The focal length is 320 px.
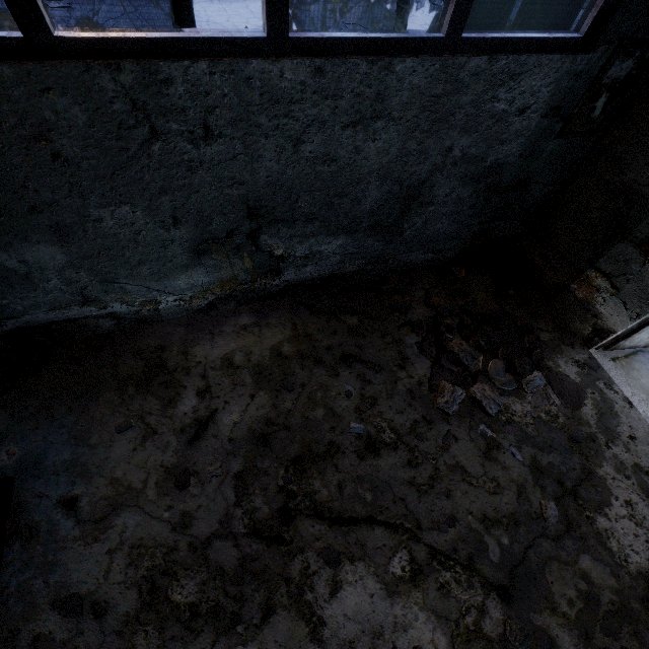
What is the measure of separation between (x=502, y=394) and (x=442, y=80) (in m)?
3.26

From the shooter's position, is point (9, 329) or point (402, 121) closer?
point (402, 121)

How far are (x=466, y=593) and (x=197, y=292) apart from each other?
3927 millimetres

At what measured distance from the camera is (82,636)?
96.7 inches

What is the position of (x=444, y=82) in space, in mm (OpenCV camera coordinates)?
(964, -1940, 2604)

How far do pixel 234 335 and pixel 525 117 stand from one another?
3791mm

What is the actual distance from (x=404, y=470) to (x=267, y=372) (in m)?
1.79

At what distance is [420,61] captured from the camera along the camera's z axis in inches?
95.1

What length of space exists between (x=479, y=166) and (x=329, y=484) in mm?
3630

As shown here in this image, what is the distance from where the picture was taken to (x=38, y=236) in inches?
103

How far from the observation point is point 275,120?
2.45 m

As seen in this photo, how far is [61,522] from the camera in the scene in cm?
282

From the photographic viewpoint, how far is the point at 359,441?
11.2 feet

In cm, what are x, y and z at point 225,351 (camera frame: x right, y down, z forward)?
(-117, 32, 383)

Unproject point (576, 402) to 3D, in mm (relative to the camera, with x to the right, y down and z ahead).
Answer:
(3018, 929, 3887)

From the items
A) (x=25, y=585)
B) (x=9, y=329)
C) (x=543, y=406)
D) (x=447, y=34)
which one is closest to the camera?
(x=447, y=34)

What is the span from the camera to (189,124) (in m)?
2.29

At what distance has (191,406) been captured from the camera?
3.45m

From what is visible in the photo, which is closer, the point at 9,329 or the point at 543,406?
the point at 9,329

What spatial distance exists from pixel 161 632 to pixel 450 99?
487cm

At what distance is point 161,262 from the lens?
3.22 metres

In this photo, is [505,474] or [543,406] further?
[543,406]

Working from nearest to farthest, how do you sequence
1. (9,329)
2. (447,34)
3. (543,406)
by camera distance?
(447,34), (9,329), (543,406)
